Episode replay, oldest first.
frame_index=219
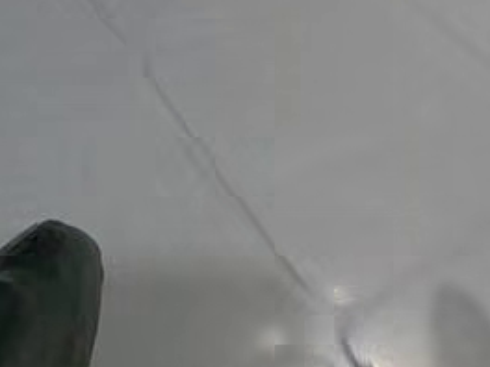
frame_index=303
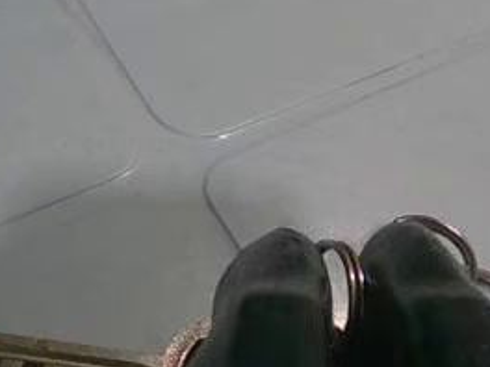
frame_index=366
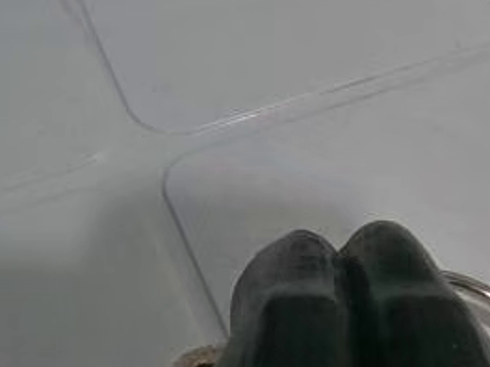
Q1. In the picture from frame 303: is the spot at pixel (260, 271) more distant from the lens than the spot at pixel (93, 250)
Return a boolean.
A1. false

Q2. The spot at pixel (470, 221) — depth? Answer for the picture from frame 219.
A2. about 181 mm

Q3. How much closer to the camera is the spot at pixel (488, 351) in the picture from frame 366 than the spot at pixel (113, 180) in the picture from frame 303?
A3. 60 mm

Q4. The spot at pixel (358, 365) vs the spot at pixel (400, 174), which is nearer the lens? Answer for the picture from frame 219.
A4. the spot at pixel (358, 365)

